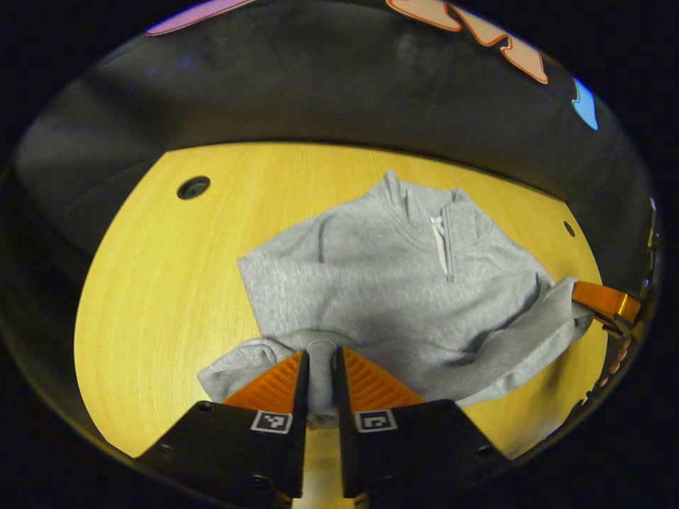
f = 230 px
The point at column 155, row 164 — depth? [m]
0.287
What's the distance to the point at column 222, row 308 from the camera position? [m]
0.182
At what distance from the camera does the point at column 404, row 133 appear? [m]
0.310
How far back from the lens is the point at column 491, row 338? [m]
0.155
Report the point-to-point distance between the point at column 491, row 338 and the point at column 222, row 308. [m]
0.247
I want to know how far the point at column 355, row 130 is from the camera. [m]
0.308
